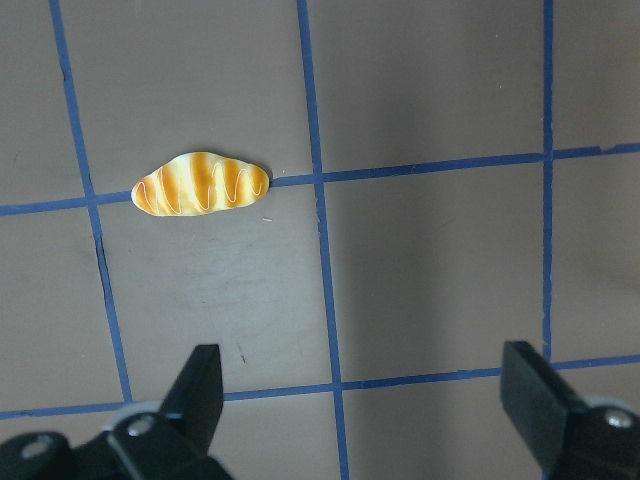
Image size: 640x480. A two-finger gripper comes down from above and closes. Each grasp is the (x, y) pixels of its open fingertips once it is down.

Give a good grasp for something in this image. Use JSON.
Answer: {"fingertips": [[199, 141], [207, 222]]}

